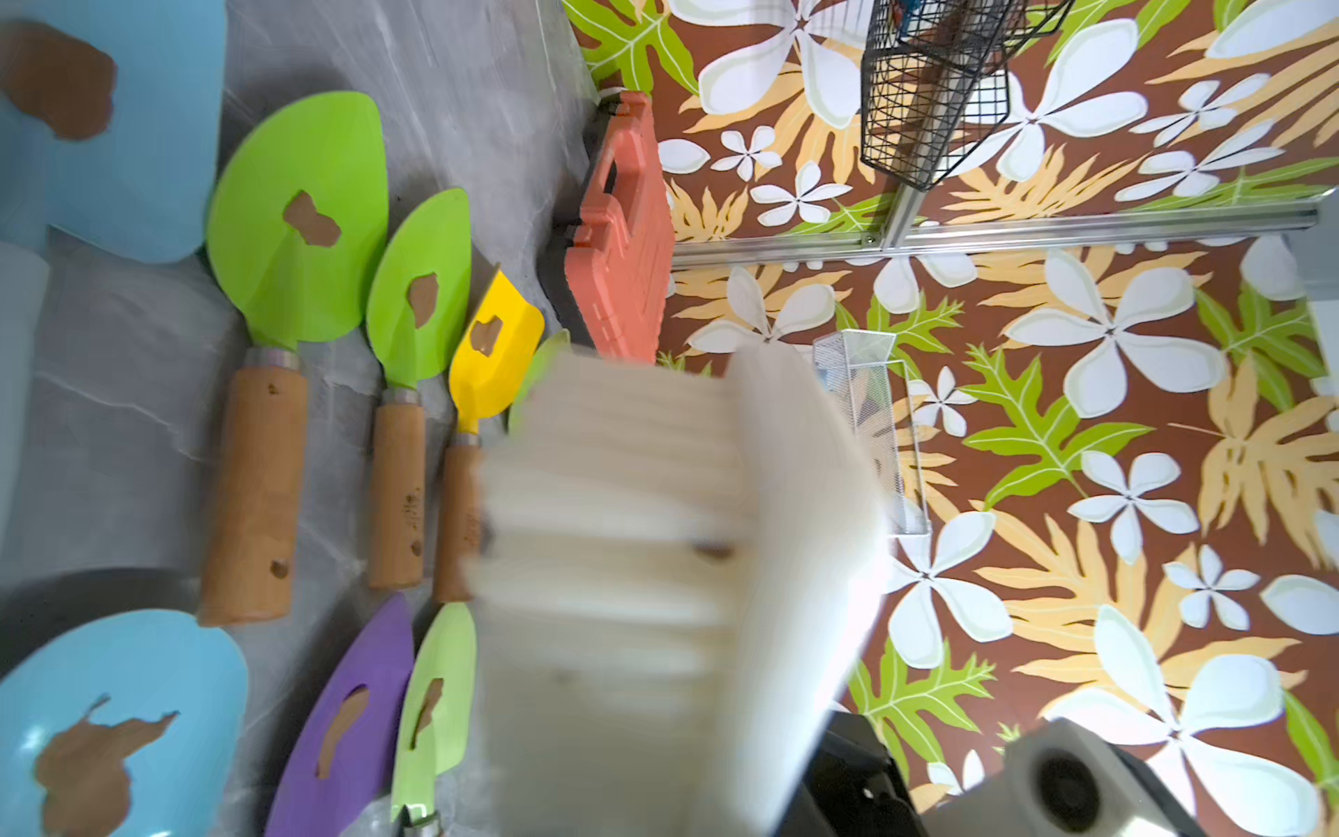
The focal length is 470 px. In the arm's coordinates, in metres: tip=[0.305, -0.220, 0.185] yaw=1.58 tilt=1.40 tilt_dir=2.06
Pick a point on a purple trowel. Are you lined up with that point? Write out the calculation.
Purple trowel: at (337, 774)
Spot straight below the gripper: (96, 620)
Error right in the picture: about 0.084 m
Error up in the picture: about -0.099 m
Picture right, in the arm's axes = (cos(yaw), sin(yaw)) = (cos(1.58), sin(1.58)) = (-0.009, 1.000)
Picture up, in the arm's axes = (-sin(yaw), cos(yaw)) = (-1.000, -0.009)
Move = error right * picture right + error up * picture up = 0.084 * (-0.009, 1.000) + (-0.099) * (-1.000, -0.009) = (0.098, 0.085) m
Goal = tip + move = (0.305, -0.220) + (0.098, 0.085) = (0.403, -0.135) m
Distance to move = sqrt(0.098^2 + 0.085^2) = 0.130 m
Lined up (within 0.02 m)? 0.130 >= 0.02, so no
